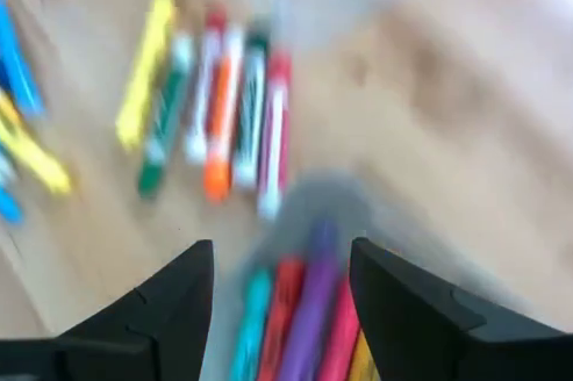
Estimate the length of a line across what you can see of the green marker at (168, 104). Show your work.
Real span ≈ 13.0 cm
Endpoints: (145, 196), (187, 33)
Apparent span = √((187 - 145)² + (196 - 33)²) = 168 px
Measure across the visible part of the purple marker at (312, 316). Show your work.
Real span ≈ 2.0 cm
Endpoints: (296, 313), (326, 320)
Apparent span = √((326 - 296)² + (320 - 313)²) = 31 px
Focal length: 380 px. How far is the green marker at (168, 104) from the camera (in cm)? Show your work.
Depth = focal length × real span / apparent span = 380 × 13.0 / 168 = 29.4 cm
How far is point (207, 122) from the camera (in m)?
0.28
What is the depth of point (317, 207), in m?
0.27
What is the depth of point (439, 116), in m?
0.26
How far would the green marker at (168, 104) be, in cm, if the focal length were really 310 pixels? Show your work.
Depth = focal length × real span / apparent span = 310 × 13.0 / 168 = 24.0 cm
